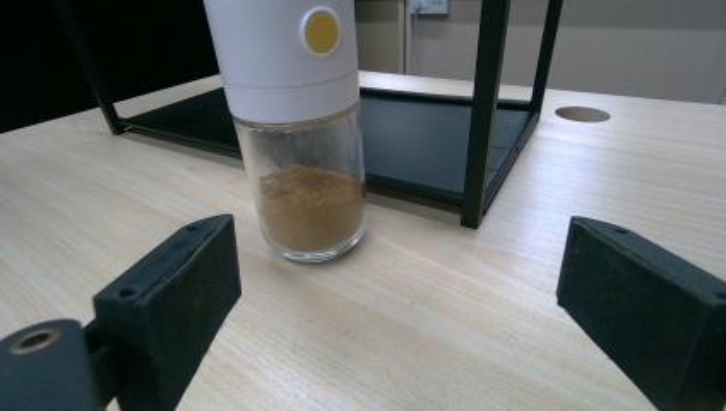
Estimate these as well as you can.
[request] Estimate the camera's range to the black upright post @ (483, 110). Measure in cm. Return JSON.
[reply] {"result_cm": 19}
[request] hey which is further back, the spot at pixel (624, 151) or the spot at pixel (461, 52)
Return JSON.
[reply] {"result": "spot at pixel (461, 52)"}
[request] How far is the spot at pixel (624, 151) to the black upright post @ (483, 110) (cm)? Return JSON.
[reply] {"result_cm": 20}
[request] Give me the range from the camera to the spot at pixel (488, 137). Measure in cm. Return JSON.
[reply] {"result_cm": 20}
